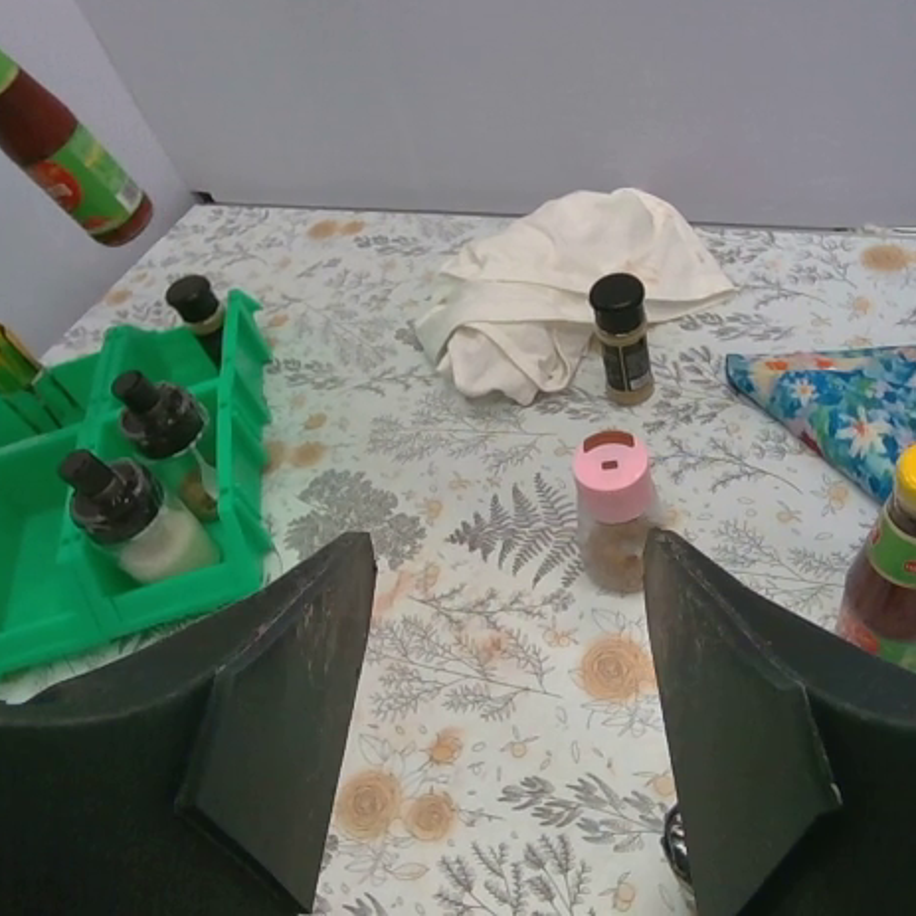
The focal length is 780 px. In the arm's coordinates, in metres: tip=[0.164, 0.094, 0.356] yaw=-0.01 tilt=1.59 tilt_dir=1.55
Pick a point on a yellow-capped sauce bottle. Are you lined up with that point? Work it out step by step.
Yellow-capped sauce bottle: pixel (901, 594)
Where the gripper would land if it went straight down: (655, 914)
Gap right in the picture ≈ 0.137 m
Gap up in the picture ≈ 0.105 m
Picture right, in the arm's axes = (cos(yaw), sin(yaw)) = (cos(-0.01), sin(-0.01)) = (1.000, -0.010)
Picture up, in the arm's axes = (-sin(yaw), cos(yaw)) = (0.010, 1.000)
Move = gap right × picture right + gap up × picture up = 0.137 × (1.000, -0.010) + 0.105 × (0.010, 1.000) = (0.138, 0.104) m
New position = tip + move = (0.164, 0.094) + (0.138, 0.104) = (0.302, 0.198) m
Distance to move = √(0.138² + 0.104²) = 0.173 m
Lined up (within 0.02 m)? 0.173 ≥ 0.02, so no
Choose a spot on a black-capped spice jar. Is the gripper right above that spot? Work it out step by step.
Black-capped spice jar: pixel (616, 297)
Where the gripper would land if it went straight down: (655, 914)
Gap right in the picture ≈ 0.024 m (measured in the arm's xy plane; from this camera angle, the point appears left of the landing spot)
Gap up in the picture ≈ 0.372 m
Picture right, in the arm's axes = (cos(yaw), sin(yaw)) = (cos(-0.01), sin(-0.01)) = (1.000, -0.010)
Picture up, in the arm's axes = (-sin(yaw), cos(yaw)) = (0.010, 1.000)
Move = gap right × picture right + gap up × picture up = 0.024 × (1.000, -0.010) + 0.372 × (0.010, 1.000) = (0.028, 0.372) m
New position = tip + move = (0.164, 0.094) + (0.028, 0.372) = (0.192, 0.466) m
Distance to move = √(0.028² + 0.372²) = 0.373 m
Lined up (within 0.02 m)? 0.373 ≥ 0.02, so no
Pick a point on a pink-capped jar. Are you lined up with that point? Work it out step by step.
Pink-capped jar: pixel (620, 511)
Where the gripper would land if it went straight down: (655, 914)
Gap right in the picture ≈ 0.009 m (measured in the arm's xy plane; from this camera angle, the point appears left of the landing spot)
Gap up in the picture ≈ 0.197 m
Picture right, in the arm's axes = (cos(yaw), sin(yaw)) = (cos(-0.01), sin(-0.01)) = (1.000, -0.010)
Picture up, in the arm's axes = (-sin(yaw), cos(yaw)) = (0.010, 1.000)
Move = gap right × picture right + gap up × picture up = 0.009 × (1.000, -0.010) + 0.197 × (0.010, 1.000) = (0.011, 0.197) m
New position = tip + move = (0.164, 0.094) + (0.011, 0.197) = (0.175, 0.291) m
Distance to move = √(0.011² + 0.197²) = 0.197 m
Lined up (within 0.02 m)? 0.197 ≥ 0.02, so no
